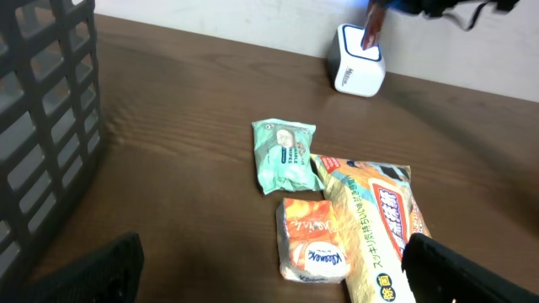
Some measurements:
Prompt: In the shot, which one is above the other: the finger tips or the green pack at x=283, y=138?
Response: the green pack at x=283, y=138

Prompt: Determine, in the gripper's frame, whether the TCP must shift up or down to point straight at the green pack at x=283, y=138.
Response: down

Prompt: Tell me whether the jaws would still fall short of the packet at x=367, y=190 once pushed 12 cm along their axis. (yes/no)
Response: yes

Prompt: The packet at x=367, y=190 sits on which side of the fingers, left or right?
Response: right

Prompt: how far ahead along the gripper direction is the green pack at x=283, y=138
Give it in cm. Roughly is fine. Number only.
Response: 22

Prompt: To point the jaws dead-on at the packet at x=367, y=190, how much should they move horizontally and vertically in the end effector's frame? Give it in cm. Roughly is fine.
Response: right by 9, down by 7

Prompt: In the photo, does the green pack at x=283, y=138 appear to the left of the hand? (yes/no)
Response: no

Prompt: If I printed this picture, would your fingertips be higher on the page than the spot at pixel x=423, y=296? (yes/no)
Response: yes

